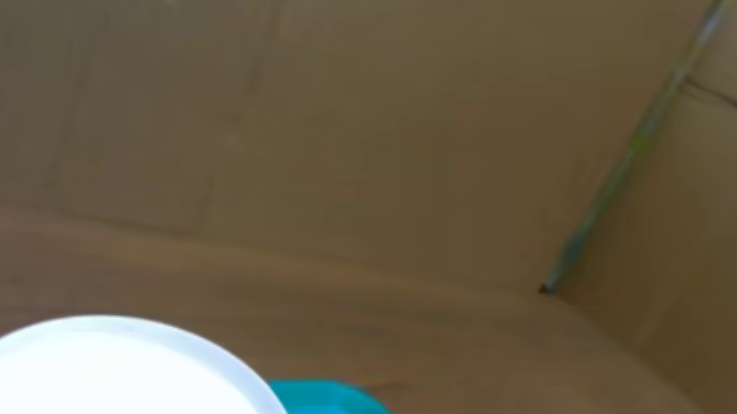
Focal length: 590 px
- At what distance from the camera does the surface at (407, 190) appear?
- The surface at (407, 190) is at a depth of 79.7 cm.
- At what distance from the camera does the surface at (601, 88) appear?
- The surface at (601, 88) is at a depth of 87.7 cm.
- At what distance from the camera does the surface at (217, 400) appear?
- The surface at (217, 400) is at a depth of 40.6 cm.
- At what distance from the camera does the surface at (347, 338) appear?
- The surface at (347, 338) is at a depth of 60.2 cm.
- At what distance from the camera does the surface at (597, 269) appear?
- The surface at (597, 269) is at a depth of 97.6 cm.
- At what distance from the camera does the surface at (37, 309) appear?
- The surface at (37, 309) is at a depth of 45.8 cm.
